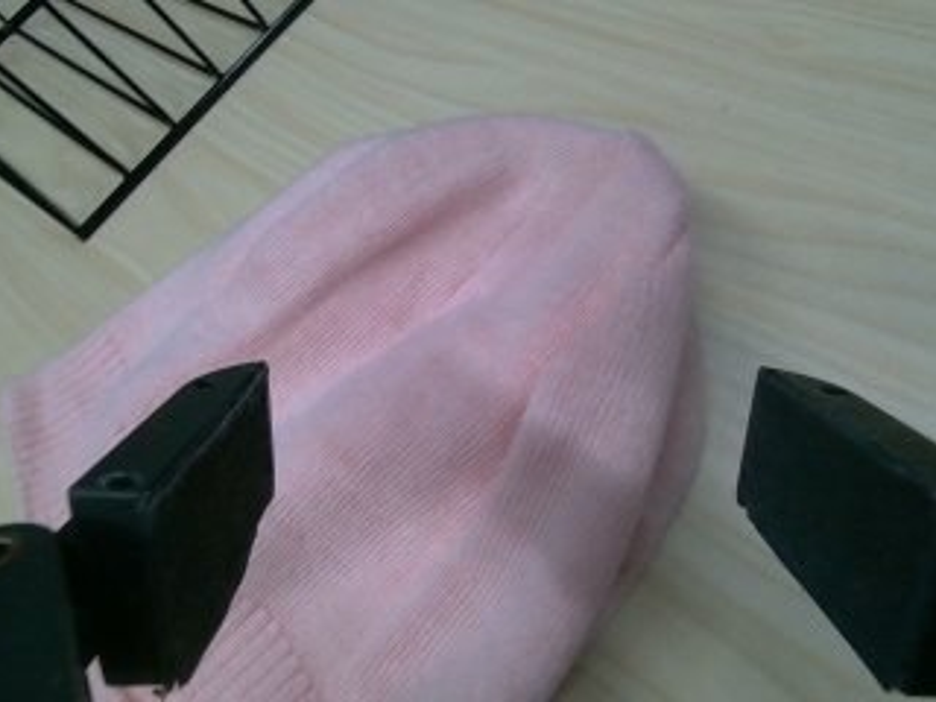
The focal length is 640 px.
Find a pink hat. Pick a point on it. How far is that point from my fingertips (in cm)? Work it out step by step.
Where the fingertips would meet: pixel (493, 388), depth ≈ 11.2 cm
Pink hat: pixel (451, 285), depth ≈ 18.5 cm
Ahead = object depth − fingertip depth = 18.5 − 11.2 = 7.3 cm
Right of the fingertips ≈ -0.6 cm
Down from the fingertips ≈ -2.6 cm
Straight-line distance = √(ahead² + right² + down²) = √(7.3² + (-0.6)² + (-2.6)²) = 7.8 cm
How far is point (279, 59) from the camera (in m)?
0.290
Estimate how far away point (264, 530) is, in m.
0.163
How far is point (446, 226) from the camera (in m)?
0.185
